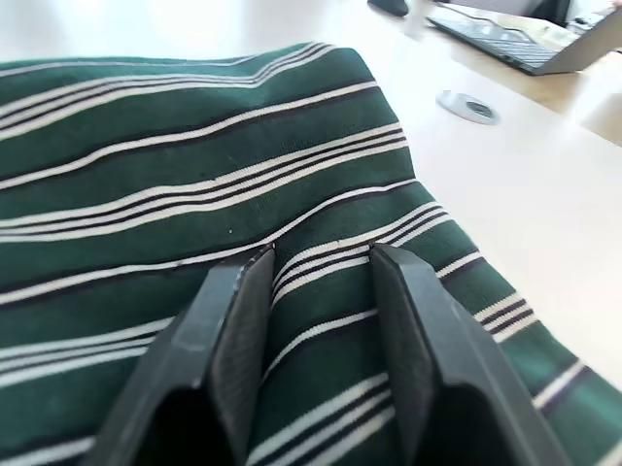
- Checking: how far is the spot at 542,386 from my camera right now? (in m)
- 0.08m.
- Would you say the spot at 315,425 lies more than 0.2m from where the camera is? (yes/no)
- No.
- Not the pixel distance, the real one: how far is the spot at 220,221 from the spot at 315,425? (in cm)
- 7cm.
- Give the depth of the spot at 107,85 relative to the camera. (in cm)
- 10cm.
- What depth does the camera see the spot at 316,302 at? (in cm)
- 9cm.
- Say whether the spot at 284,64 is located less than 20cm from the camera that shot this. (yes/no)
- Yes.
